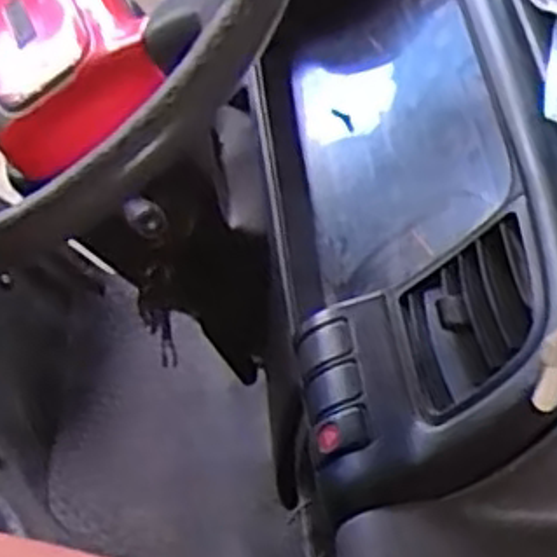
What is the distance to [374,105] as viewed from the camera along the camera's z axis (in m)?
0.919

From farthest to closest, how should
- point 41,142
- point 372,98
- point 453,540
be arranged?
point 372,98, point 41,142, point 453,540

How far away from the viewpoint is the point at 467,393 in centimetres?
51.1

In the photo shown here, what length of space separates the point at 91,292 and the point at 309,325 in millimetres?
736

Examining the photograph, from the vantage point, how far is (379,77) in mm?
893

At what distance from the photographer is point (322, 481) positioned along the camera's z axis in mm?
537

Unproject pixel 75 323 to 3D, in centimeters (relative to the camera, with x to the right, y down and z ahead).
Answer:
(-25.7, 5.8, 130.2)

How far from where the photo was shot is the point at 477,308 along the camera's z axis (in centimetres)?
52.9

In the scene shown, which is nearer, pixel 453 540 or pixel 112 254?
pixel 453 540

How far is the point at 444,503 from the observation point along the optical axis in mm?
502

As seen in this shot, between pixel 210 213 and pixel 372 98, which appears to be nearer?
pixel 210 213

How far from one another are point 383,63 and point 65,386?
0.524 meters

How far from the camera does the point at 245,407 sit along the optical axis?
1291 millimetres

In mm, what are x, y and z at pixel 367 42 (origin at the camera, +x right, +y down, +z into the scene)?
(71, -187, 819)

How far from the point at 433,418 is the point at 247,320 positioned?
10.59 inches

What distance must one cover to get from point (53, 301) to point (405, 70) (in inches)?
24.45

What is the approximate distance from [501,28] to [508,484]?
263 millimetres

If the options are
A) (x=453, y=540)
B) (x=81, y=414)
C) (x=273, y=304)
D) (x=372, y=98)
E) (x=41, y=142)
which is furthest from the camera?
(x=81, y=414)

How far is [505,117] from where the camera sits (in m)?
0.551

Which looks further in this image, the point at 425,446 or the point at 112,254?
the point at 112,254

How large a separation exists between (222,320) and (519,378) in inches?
13.04

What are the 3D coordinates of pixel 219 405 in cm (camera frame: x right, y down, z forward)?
(-7.5, 16.0, 128.7)

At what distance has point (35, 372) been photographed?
44.09 inches
